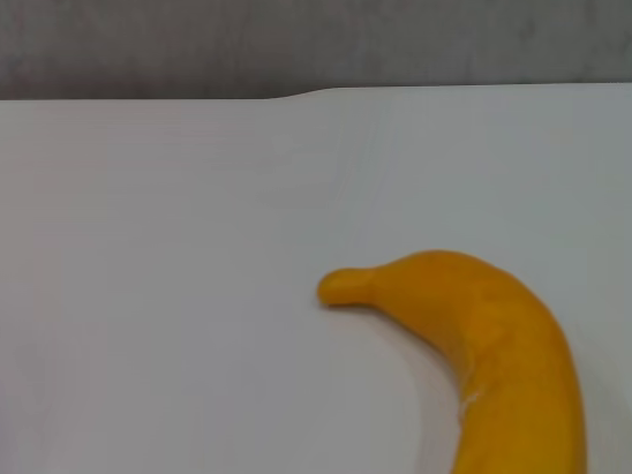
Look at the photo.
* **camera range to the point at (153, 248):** 41.3 cm
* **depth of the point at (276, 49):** 54.2 cm
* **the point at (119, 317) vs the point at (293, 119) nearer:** The point at (119, 317)
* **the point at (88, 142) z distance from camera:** 51.6 cm
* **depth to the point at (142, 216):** 43.9 cm
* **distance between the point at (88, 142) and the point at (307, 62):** 17.4 cm
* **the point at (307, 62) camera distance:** 54.2 cm
